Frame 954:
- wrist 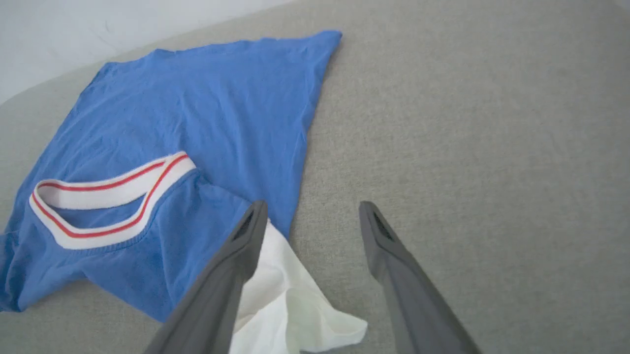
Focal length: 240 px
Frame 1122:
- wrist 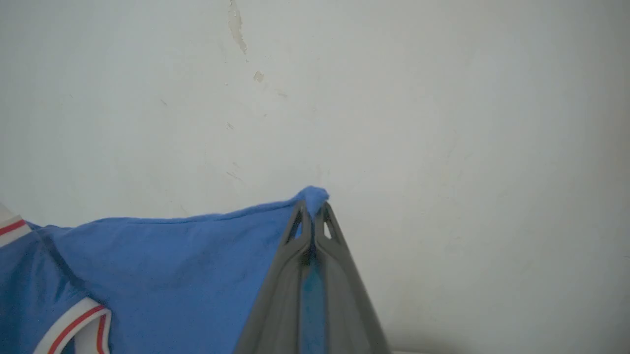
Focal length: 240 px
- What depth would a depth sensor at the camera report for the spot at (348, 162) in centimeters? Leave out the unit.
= 44.2
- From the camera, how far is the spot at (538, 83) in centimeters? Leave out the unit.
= 36.0
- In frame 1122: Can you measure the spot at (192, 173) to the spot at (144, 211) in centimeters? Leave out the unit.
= 16.7
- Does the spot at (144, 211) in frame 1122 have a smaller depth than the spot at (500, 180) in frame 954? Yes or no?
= No.
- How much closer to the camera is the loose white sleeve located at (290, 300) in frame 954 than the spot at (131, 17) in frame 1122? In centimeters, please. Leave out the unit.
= 25.0
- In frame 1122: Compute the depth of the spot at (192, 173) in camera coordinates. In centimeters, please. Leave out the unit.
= 48.7
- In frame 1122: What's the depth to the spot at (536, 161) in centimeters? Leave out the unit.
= 40.2
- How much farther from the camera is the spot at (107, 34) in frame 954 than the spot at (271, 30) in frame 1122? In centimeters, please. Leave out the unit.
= 14.1
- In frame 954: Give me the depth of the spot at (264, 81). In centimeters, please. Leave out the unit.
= 26.5
